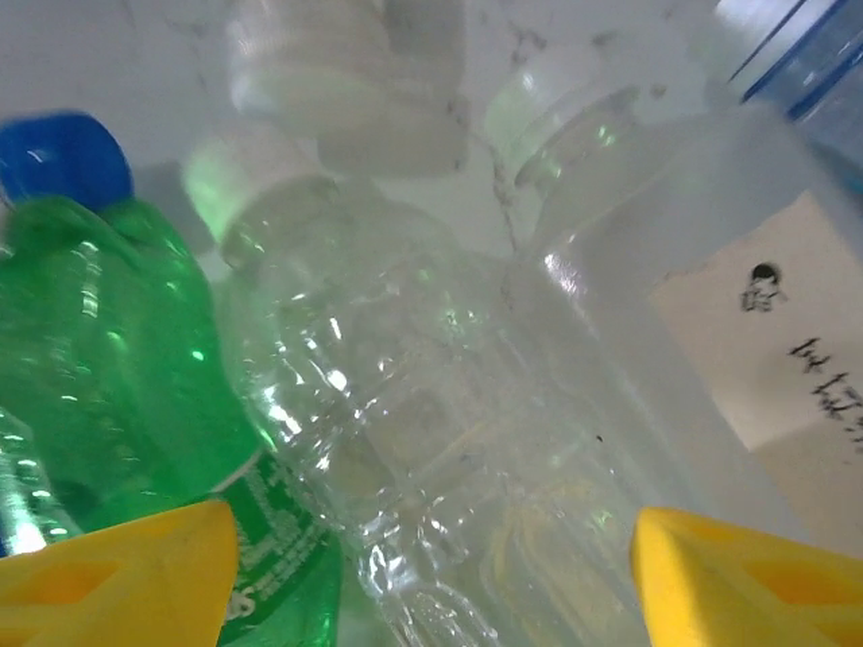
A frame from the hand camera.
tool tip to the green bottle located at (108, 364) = 8.5 centimetres
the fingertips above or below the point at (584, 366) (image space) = below
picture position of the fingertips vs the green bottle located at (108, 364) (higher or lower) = lower
